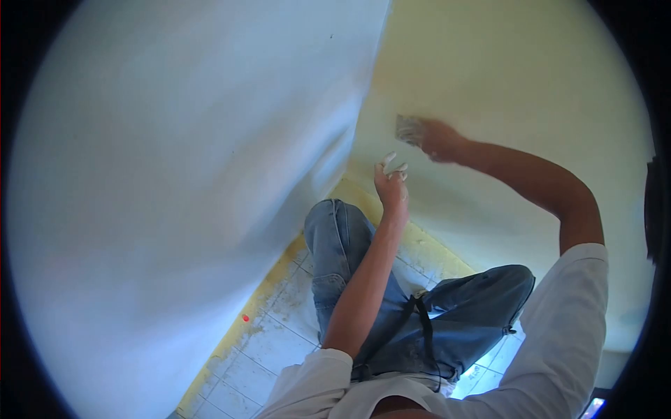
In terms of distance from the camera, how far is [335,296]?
1.300ft

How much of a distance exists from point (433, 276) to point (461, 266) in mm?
199

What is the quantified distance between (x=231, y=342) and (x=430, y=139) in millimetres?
1213

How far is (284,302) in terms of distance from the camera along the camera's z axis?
94.2cm

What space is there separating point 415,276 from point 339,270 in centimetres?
75.6

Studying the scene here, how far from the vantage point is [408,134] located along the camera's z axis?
495 millimetres

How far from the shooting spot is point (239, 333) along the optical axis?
882 millimetres

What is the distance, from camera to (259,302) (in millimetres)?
929

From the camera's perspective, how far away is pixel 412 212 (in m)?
0.999

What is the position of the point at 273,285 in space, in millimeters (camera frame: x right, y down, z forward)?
(-292, 358, 959)

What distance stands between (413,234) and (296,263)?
595 millimetres

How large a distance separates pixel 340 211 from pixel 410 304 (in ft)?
0.907

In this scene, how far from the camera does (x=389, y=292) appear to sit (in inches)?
17.41

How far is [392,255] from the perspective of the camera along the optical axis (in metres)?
0.384

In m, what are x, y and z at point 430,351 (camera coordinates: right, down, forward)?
(0.229, 0.336, 0.391)

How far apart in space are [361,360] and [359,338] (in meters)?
0.092

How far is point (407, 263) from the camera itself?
1001mm

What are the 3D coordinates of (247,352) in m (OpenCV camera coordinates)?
(-0.451, 0.734, 0.862)
